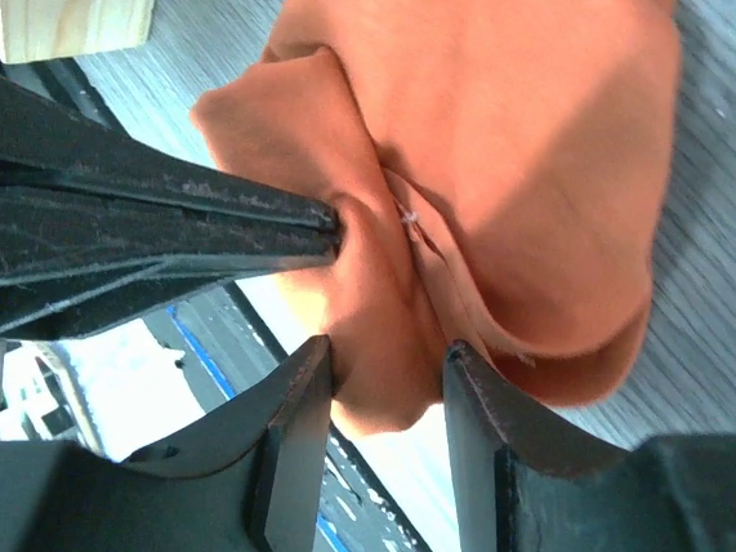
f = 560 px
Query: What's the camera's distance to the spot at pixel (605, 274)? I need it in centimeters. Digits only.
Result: 11.2
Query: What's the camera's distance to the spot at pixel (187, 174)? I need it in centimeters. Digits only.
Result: 11.6
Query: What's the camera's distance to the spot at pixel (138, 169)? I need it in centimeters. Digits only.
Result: 11.1
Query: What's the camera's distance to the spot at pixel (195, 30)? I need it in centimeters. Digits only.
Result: 18.8
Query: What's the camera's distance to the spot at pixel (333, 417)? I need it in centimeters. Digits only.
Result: 14.8
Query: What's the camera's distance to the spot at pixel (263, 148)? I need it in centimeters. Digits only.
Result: 14.1
